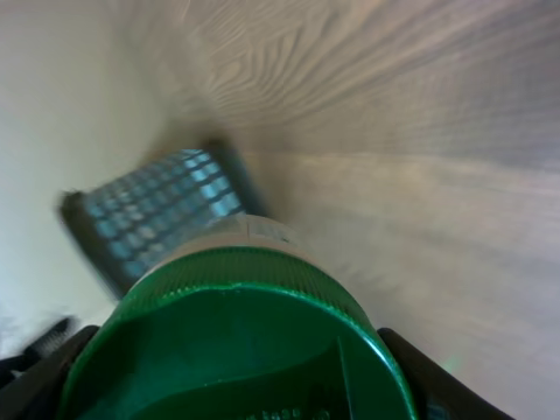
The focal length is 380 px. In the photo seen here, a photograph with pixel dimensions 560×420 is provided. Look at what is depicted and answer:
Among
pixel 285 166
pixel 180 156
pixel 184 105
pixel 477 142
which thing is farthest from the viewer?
pixel 184 105

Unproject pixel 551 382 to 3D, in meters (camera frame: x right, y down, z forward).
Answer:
(0.205, 0.131, 0.308)

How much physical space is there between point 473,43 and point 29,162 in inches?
34.04

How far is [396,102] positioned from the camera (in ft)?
0.892

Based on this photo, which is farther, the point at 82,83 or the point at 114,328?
the point at 82,83

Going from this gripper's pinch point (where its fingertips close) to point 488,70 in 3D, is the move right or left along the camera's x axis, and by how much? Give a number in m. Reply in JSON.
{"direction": "right", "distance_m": 0.118}

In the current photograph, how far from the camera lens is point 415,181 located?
0.301 m

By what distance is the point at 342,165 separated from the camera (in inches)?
14.64

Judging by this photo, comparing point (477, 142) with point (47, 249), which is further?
point (47, 249)

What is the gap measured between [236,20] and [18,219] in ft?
2.314

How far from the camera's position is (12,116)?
2.440 ft

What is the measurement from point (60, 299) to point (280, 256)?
3.144 feet

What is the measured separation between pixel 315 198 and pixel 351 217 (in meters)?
0.061

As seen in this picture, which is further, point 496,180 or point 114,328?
point 496,180

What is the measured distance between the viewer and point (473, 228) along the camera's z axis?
0.281 meters

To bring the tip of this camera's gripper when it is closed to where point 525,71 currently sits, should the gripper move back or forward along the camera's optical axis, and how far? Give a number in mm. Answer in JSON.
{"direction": "forward", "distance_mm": 99}

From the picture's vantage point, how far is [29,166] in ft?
2.551

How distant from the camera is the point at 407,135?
0.281 m

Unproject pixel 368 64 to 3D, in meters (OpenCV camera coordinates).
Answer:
(0.061, -0.102, 0.273)

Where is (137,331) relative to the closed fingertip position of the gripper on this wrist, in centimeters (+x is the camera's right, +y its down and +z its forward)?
(-1.8, -1.1, -2.3)

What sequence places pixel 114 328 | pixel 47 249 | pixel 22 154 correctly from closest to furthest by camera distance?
pixel 114 328 → pixel 22 154 → pixel 47 249

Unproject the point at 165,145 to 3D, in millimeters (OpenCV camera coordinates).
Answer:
(-287, -161, 919)

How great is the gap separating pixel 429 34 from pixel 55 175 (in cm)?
83.5

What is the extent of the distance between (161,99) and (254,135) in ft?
1.344

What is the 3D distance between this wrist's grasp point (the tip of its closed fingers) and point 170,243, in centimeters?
49.8

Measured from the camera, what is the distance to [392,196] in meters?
0.338

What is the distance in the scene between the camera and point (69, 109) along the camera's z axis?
0.800 meters
